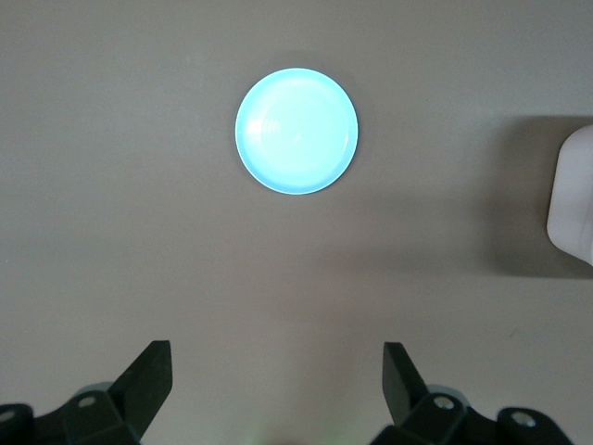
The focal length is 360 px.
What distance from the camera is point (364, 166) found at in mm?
567

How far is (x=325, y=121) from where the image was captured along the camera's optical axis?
548 millimetres

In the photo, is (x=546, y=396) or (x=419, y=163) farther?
(x=546, y=396)

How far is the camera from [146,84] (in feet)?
1.811

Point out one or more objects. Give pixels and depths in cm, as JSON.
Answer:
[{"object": "box", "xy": [574, 195], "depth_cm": 50.0}]

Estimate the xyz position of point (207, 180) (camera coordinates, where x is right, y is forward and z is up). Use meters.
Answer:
(-0.149, 0.579, 0.074)

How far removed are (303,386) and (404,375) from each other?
0.576 m

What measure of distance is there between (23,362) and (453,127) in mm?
849

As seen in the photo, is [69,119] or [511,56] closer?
[511,56]

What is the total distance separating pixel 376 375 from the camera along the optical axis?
25.11 inches

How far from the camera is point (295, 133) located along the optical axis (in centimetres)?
55.4

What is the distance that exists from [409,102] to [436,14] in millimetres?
128

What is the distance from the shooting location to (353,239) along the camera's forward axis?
1.939 ft

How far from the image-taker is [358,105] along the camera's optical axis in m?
0.549

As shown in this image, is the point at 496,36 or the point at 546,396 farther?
the point at 546,396

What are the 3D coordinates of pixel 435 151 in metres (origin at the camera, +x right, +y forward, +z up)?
(0.213, 0.560, 0.117)

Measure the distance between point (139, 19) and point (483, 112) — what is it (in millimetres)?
539

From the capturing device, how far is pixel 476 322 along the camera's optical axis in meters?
0.613
